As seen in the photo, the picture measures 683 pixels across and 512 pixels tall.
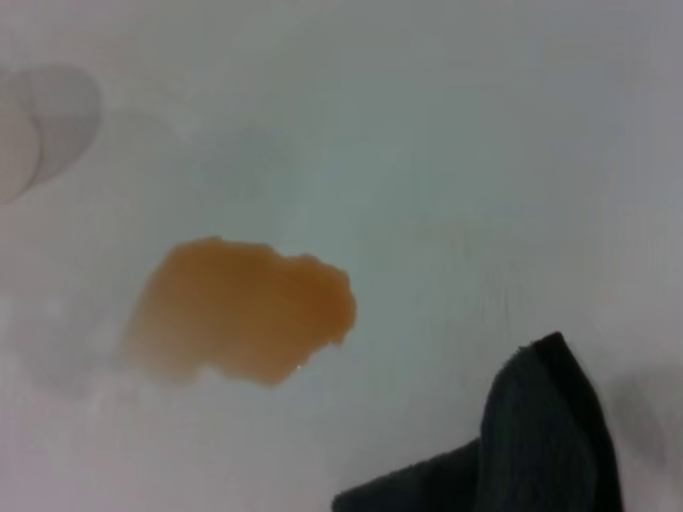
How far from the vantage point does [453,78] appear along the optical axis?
0.293 meters

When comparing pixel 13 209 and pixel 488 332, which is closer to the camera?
pixel 488 332

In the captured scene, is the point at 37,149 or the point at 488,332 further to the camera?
the point at 37,149

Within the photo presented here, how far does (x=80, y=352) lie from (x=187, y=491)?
7.7 centimetres

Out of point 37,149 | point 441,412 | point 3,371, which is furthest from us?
point 37,149

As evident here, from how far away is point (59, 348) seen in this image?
275 mm

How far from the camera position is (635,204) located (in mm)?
253

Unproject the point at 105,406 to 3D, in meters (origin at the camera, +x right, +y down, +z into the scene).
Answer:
(-0.097, 0.060, 0.260)

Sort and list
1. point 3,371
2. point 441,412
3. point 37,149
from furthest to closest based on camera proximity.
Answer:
point 37,149
point 3,371
point 441,412

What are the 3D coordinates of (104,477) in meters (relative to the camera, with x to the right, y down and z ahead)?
(-0.093, 0.084, 0.248)

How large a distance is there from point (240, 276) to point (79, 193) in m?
0.095

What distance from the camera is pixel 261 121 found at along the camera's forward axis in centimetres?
30.3

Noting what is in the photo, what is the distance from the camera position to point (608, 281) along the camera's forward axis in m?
0.242

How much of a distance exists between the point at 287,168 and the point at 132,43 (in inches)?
4.71

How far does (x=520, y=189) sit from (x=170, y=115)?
0.169m

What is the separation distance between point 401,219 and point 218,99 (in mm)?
113

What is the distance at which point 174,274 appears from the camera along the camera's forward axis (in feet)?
0.914

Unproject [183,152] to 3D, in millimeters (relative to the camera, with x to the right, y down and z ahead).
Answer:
(-78, -50, 304)

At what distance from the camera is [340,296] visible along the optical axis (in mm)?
260

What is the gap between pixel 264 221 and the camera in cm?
28.1

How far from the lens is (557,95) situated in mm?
279

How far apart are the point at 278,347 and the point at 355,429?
0.045 metres

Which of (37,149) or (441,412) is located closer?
(441,412)
